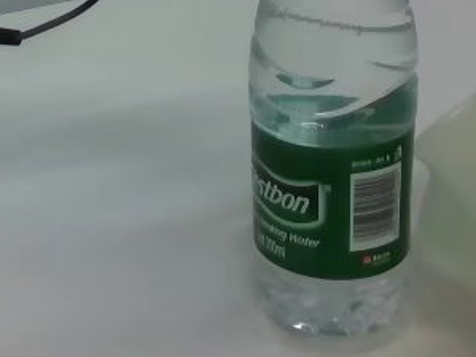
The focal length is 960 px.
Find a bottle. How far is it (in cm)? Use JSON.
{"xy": [335, 45], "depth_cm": 32.0}
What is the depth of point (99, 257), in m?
0.436
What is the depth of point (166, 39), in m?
0.666
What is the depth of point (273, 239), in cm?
35.5
